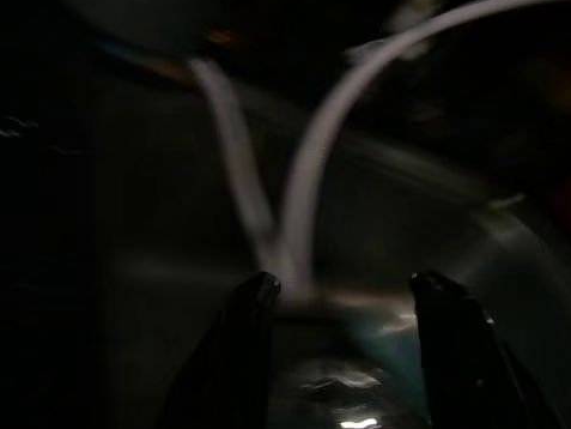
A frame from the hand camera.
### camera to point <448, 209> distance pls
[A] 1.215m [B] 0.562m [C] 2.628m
[B] 0.562m

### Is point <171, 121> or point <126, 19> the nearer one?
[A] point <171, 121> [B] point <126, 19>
[B] point <126, 19>

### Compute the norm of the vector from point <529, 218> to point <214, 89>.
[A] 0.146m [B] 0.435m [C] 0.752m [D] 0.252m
[B] 0.435m

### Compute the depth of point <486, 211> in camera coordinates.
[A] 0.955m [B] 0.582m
[B] 0.582m

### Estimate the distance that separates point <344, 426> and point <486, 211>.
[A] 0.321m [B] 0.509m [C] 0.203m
[A] 0.321m

